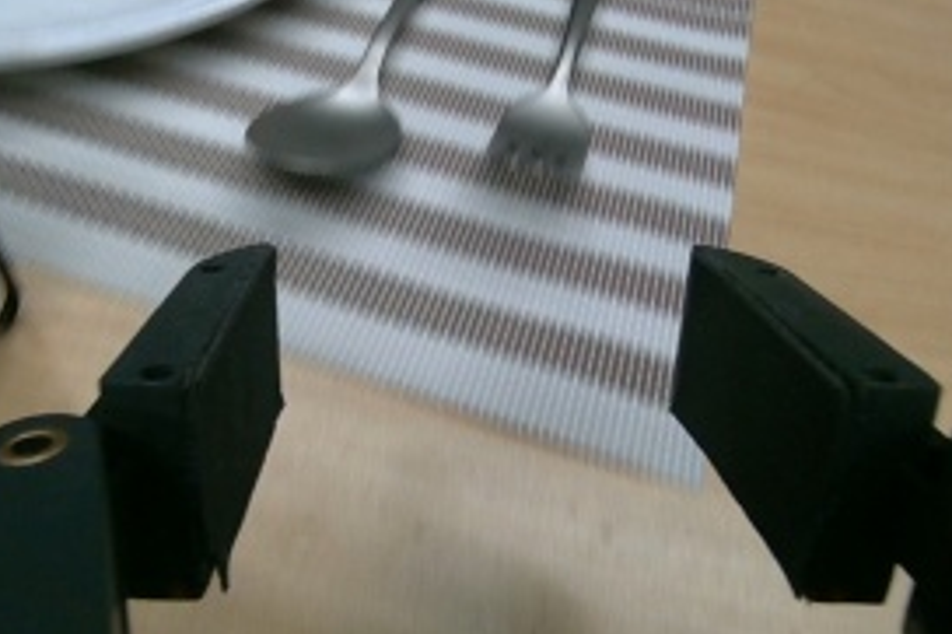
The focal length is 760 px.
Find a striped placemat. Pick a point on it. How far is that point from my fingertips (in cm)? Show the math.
Where the fingertips would meet: at (474, 307), depth ≈ 11.2 cm
Striped placemat: at (484, 285), depth ≈ 16.7 cm
Forward = object depth − fingertip depth = 16.7 − 11.2 = 5.5 cm
Right of the fingertips ≈ 0.7 cm
Down from the fingertips ≈ -0.1 cm
Straight-line distance = √(forward² + right² + down²) = √(5.5² + 0.7² + (-0.1)²) = 5.5 cm
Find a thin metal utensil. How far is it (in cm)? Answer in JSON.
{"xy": [327, 134], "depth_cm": 18.5}
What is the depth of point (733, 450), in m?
0.09
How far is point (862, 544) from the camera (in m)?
0.07
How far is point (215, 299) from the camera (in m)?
0.08
